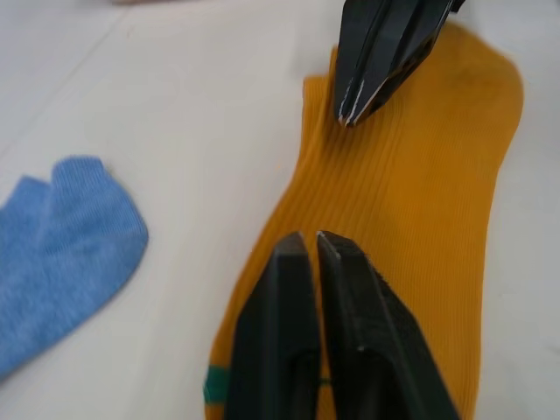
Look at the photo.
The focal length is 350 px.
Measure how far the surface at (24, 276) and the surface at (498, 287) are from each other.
19.4 cm
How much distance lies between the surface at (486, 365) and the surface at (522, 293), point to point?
2.9 cm
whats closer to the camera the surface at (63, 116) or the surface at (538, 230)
the surface at (538, 230)
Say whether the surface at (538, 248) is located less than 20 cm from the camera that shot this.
yes
